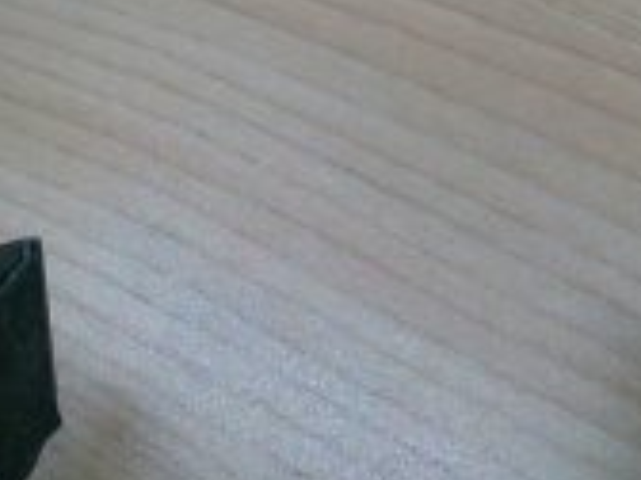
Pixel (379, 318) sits 5 inches from the camera.
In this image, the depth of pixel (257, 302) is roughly 5 inches.
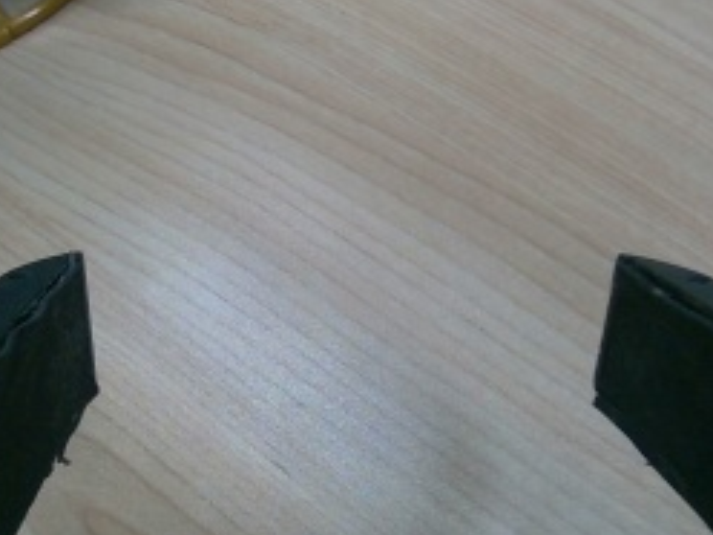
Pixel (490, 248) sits 7 inches from the camera.
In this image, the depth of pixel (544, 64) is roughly 8 inches.
